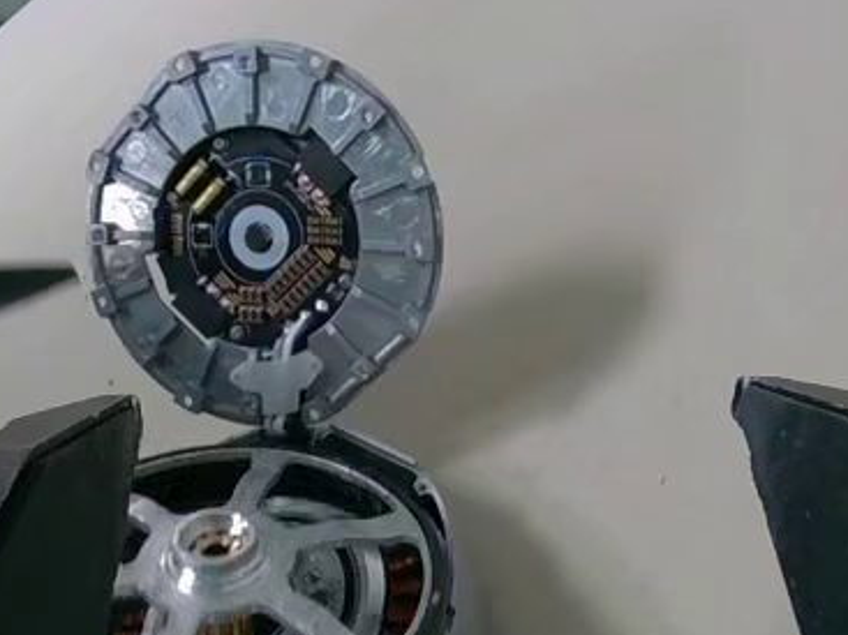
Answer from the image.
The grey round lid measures 0.09 meters across.
